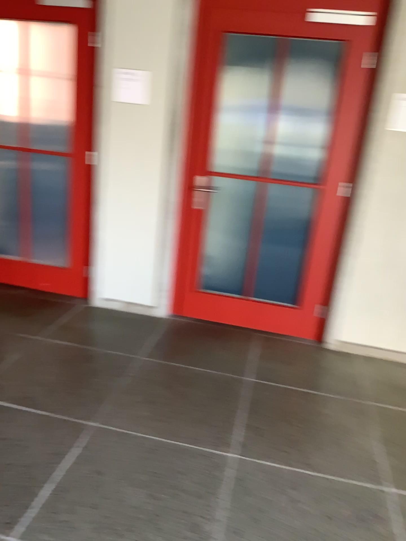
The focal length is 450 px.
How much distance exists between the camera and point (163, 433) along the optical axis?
2172mm

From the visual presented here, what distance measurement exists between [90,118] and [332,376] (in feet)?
7.91

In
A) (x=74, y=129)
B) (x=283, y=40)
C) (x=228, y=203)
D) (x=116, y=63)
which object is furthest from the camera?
(x=228, y=203)

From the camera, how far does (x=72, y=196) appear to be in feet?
11.1

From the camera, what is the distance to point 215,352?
118 inches

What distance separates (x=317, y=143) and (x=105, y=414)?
210 centimetres

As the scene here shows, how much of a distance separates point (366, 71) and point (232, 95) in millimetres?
1274

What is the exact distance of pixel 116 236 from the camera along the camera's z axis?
3.36 metres

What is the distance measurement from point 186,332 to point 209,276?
42.8 inches

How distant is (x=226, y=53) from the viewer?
3428mm

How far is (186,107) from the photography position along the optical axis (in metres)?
3.03

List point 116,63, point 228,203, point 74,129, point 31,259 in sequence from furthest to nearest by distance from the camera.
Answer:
point 228,203 > point 31,259 > point 74,129 > point 116,63

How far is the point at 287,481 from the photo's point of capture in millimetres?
1949

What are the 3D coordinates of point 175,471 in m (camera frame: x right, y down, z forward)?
(-0.12, 0.87, 1.95)

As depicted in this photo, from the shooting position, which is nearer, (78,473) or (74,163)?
(78,473)

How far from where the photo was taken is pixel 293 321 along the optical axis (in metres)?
3.31

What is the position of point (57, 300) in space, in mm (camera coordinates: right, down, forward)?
(-1140, 242, 3527)

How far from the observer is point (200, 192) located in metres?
3.20

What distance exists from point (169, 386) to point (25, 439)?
80 centimetres

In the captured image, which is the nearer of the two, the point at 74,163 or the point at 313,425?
the point at 313,425

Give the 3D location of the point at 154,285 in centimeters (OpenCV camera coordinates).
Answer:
(-37, 12, 340)

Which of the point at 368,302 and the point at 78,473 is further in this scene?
the point at 368,302

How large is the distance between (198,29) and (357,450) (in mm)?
2625
